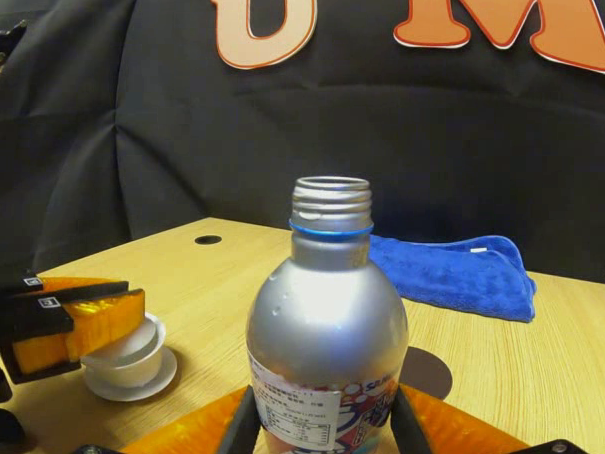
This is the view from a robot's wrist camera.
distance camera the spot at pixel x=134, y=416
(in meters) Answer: ~0.176 m
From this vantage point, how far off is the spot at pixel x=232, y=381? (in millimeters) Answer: ~223 mm
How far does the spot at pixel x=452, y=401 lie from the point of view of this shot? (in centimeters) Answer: ~18.8 cm
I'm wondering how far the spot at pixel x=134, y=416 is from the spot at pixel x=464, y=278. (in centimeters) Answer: ~40.8 cm
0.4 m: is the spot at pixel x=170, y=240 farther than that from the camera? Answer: yes
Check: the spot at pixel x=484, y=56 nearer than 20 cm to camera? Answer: no
